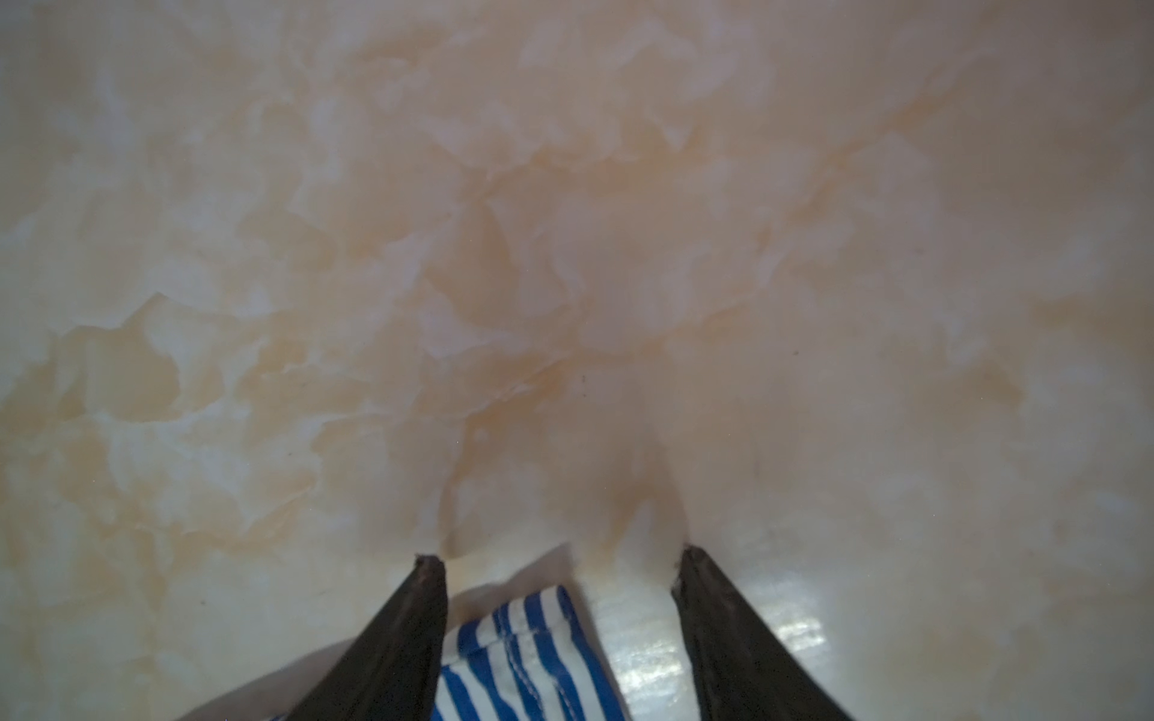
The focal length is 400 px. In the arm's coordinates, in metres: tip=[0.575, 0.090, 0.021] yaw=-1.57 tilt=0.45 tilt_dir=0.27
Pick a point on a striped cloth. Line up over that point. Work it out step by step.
Striped cloth: pixel (523, 669)
Going straight down, the gripper lands at: (559, 562)
Gap right in the picture: about -0.009 m
Gap up in the picture: about -0.026 m
Picture right, in the arm's axes = (cos(yaw), sin(yaw)) = (cos(-1.57), sin(-1.57)) = (0.001, -1.000)
Picture up, in the arm's axes = (-sin(yaw), cos(yaw)) = (1.000, 0.001)
Move = gap right * picture right + gap up * picture up = -0.009 * (0.001, -1.000) + (-0.026) * (1.000, 0.001) = (-0.026, 0.009) m
New position = tip + move = (0.575, 0.090) + (-0.026, 0.009) = (0.549, 0.099) m
Length of the move = sqrt((-0.026)^2 + 0.009^2) = 0.028 m
Lined up to begin with (within 0.02 m)? 0.028 >= 0.02, so no
